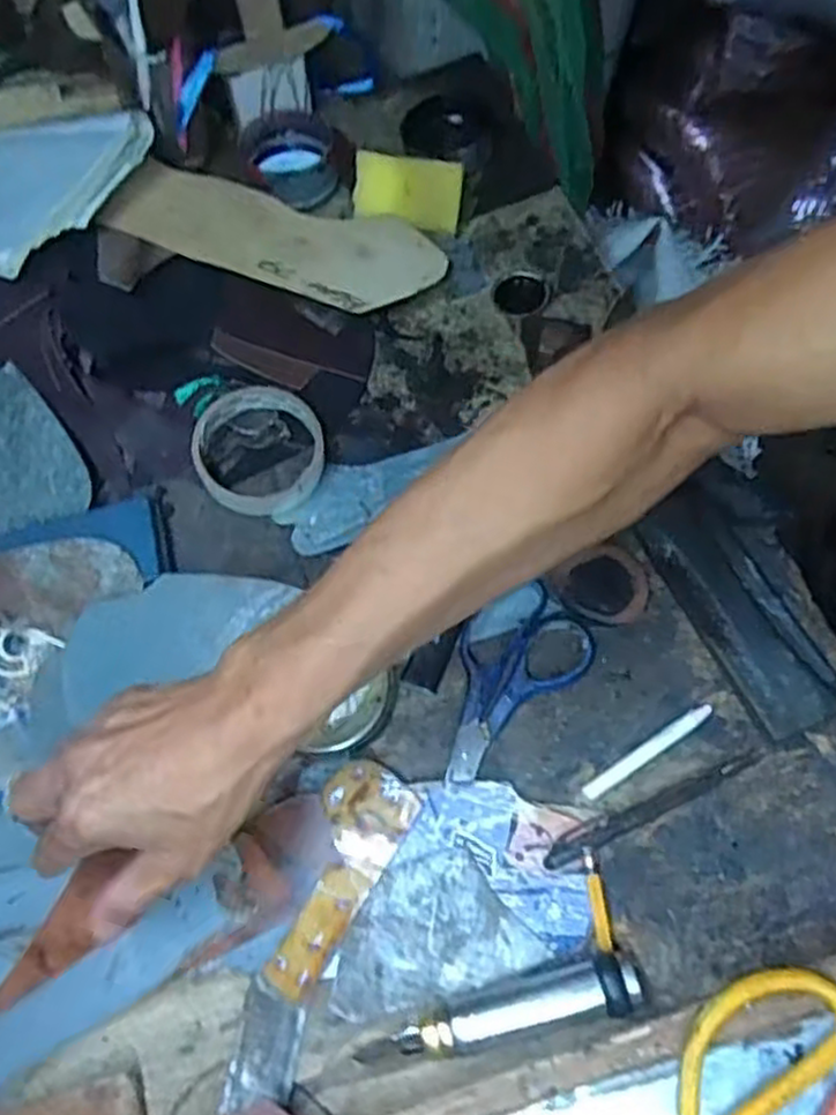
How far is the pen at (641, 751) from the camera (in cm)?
45.9
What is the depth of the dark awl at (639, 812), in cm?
44.4
